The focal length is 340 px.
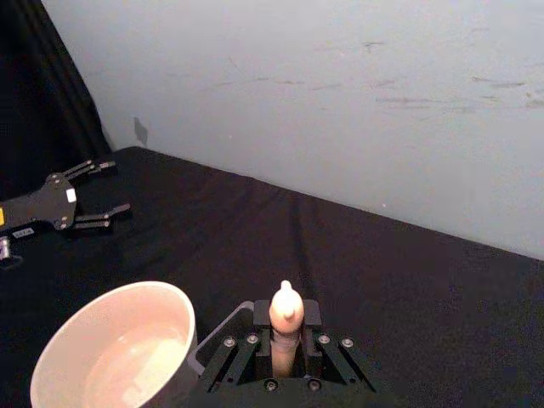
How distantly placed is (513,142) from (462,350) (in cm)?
19.8

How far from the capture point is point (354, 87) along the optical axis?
0.390 meters

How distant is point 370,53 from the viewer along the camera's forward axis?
1.171 ft

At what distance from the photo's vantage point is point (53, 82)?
2.725 feet

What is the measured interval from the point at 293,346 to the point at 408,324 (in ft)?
0.695

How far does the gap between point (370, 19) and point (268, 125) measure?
21.8cm

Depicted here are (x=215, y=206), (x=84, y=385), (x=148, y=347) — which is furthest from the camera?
(x=215, y=206)

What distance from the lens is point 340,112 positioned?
0.421 meters

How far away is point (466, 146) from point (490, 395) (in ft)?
0.747

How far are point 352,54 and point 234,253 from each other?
0.281 metres

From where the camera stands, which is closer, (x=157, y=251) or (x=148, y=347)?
(x=148, y=347)

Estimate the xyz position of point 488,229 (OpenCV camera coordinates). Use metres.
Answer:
(0.247, 0.028, 0.376)

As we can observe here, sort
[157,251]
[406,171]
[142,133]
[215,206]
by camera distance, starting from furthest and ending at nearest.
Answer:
[142,133]
[215,206]
[157,251]
[406,171]

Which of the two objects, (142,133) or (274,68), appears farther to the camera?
(142,133)

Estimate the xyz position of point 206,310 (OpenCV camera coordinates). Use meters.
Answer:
(-0.071, 0.118, 0.371)

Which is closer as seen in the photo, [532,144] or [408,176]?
[532,144]

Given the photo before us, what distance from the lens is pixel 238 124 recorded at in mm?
566

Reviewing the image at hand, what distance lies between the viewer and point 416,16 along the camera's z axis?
31.1 centimetres

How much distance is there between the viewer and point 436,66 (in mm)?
323

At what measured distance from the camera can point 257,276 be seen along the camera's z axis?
1.322 ft

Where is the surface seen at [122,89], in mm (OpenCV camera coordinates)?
(-337, -263, 762)

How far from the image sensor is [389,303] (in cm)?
34.1

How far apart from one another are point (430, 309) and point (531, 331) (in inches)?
3.17
